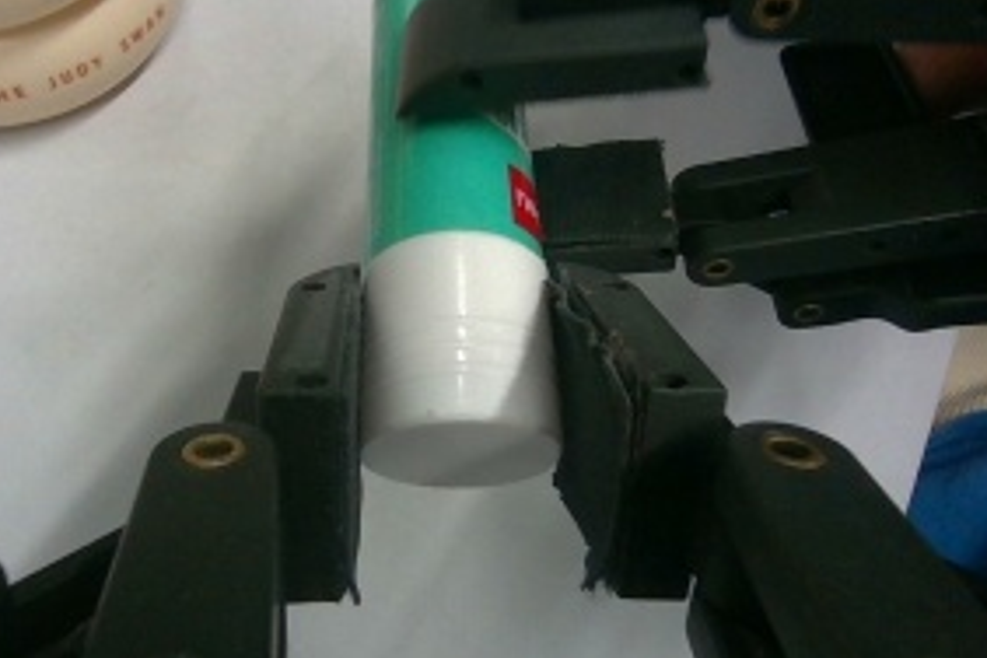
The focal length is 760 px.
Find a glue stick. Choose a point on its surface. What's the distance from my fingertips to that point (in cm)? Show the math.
Where the fingertips would meet: pixel (449, 356), depth: about 11.4 cm
Glue stick: pixel (460, 414), depth: about 7.5 cm
Ahead = object depth - fingertip depth = 7.5 - 11.4 = -3.9 cm
Right of the fingertips: about -0.2 cm
Down from the fingertips: about 0.3 cm
Distance = sqrt(ahead^2 + right^2 + down^2) = sqrt((-3.9)^2 + (-0.2)^2 + 0.3^2) = 3.9 cm
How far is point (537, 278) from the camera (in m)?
0.09
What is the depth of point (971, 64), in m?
0.12
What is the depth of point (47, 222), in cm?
19.2
